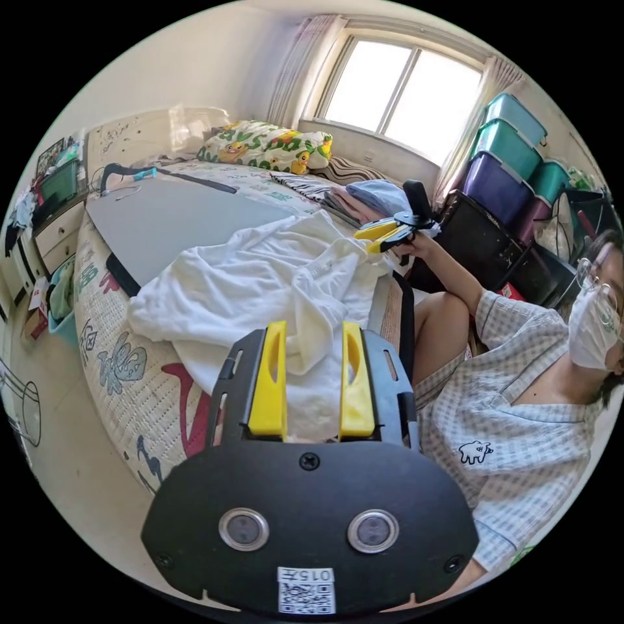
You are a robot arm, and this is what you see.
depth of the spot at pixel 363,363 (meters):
0.087
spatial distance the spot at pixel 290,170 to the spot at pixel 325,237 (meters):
1.208
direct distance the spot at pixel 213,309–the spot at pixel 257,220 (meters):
0.374
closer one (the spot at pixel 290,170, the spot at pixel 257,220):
spot at pixel 257,220
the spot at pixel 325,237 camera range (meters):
0.379
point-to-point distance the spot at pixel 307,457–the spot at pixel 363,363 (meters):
0.052
